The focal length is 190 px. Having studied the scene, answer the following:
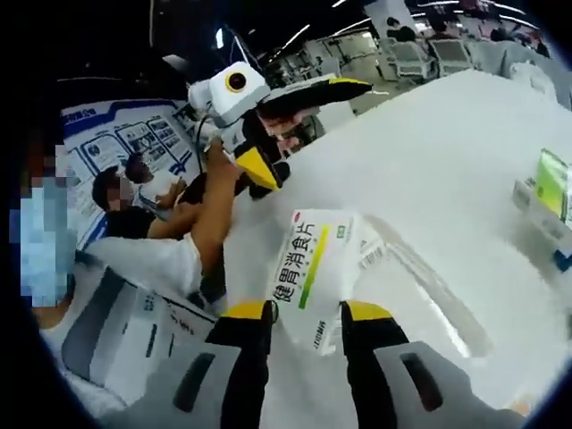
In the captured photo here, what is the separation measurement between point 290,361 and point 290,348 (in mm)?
13

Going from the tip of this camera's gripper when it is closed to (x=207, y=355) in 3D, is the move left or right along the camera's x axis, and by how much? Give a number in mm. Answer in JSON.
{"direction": "left", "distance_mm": 48}

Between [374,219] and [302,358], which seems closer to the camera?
[302,358]

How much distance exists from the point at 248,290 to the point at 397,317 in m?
0.164

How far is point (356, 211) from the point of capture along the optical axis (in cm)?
21.1

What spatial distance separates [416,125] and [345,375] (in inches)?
14.39

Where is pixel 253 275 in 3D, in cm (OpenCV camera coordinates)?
(-6.2, 7.1, 22.2)

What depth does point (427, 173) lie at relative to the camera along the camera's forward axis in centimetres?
19.0

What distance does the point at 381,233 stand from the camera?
17.5 centimetres

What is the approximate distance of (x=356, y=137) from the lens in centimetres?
32.7

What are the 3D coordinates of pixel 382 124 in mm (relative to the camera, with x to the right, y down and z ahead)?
(154, -183, 315)

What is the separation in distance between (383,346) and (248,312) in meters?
0.069

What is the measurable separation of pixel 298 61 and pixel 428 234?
5117 mm

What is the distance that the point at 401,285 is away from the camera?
133 millimetres

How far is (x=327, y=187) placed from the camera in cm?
26.6

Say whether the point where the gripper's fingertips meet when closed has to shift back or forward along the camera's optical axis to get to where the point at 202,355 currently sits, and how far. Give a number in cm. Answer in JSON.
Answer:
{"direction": "back", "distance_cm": 7.7}

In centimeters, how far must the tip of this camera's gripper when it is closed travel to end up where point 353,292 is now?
3.9

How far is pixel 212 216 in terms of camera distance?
0.968 ft

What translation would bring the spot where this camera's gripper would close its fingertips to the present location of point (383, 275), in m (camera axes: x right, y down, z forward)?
(0.057, -0.007, 0.019)

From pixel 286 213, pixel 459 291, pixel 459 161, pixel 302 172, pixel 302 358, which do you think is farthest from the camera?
pixel 302 172

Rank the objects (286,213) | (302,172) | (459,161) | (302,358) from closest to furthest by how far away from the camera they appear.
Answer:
(302,358), (459,161), (286,213), (302,172)

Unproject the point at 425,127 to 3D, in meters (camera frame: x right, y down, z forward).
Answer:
(0.209, -0.156, 0.248)

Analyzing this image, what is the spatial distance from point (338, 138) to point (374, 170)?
0.486ft

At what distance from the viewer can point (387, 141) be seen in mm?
271

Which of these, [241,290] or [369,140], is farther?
[369,140]

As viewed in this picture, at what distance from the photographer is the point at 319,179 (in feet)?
0.950

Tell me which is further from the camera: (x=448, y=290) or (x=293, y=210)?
(x=293, y=210)
